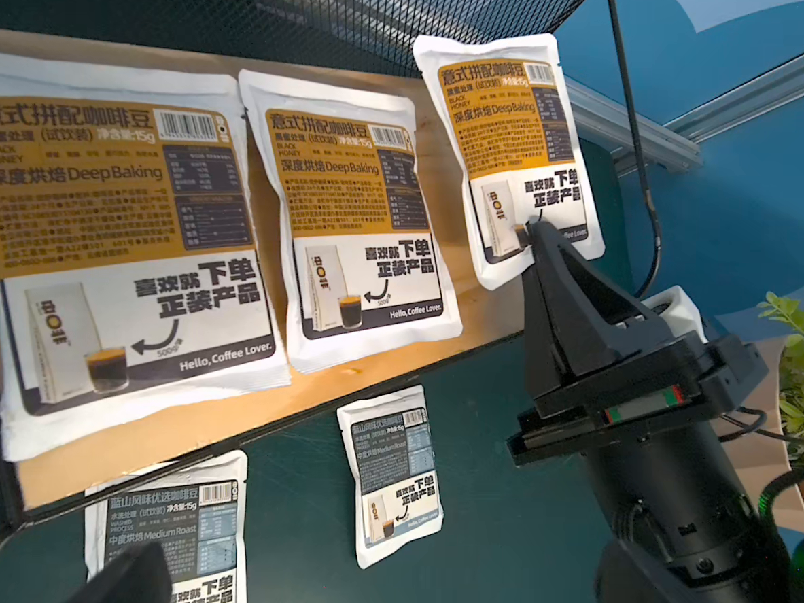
<question>Test item: indicate whether the grey-blue pouch at x=175, y=527 is located left or right of the gripper.
(A) right
(B) left</question>
<answer>(B) left</answer>
<question>tcp to the grey-blue pouch at x=175, y=527 along the approach axis, how far
(A) 20.6 centimeters
(B) 13.0 centimeters</question>
<answer>(B) 13.0 centimeters</answer>
